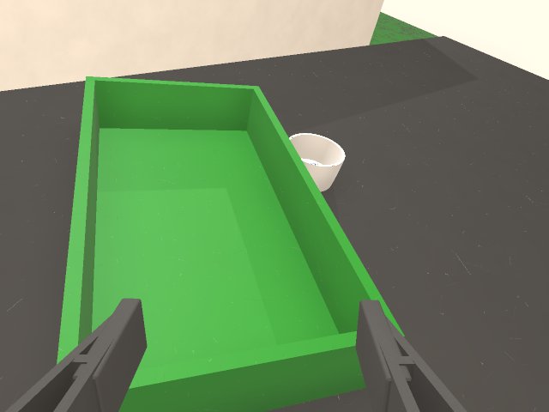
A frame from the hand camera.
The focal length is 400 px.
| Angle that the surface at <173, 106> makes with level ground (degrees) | 90 |
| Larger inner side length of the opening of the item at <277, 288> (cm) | 30.0 |
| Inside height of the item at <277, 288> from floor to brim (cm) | 5.2 |
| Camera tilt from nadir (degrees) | 51 |
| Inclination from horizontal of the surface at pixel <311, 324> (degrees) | 0 |
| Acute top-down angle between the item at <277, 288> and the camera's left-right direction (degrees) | 73 |
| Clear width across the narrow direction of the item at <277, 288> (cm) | 15.9 |
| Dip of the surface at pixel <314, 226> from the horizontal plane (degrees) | 90 |
